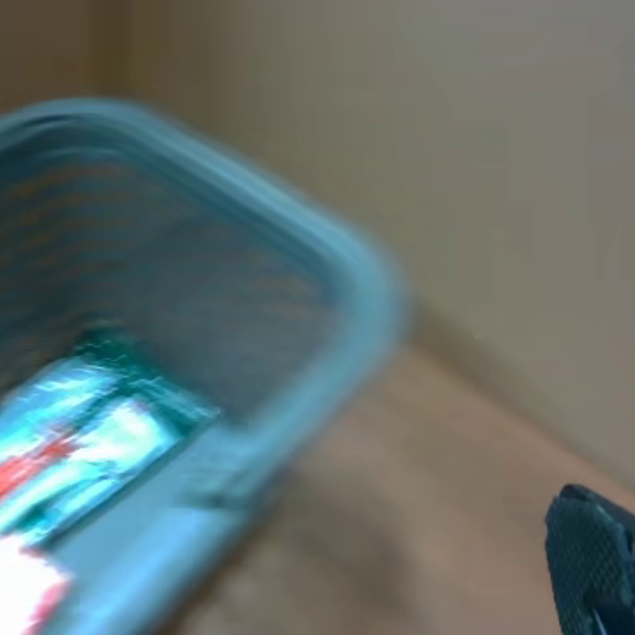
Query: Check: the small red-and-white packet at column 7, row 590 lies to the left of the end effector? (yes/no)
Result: Yes.
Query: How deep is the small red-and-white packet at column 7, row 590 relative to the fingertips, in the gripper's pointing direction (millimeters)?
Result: 153
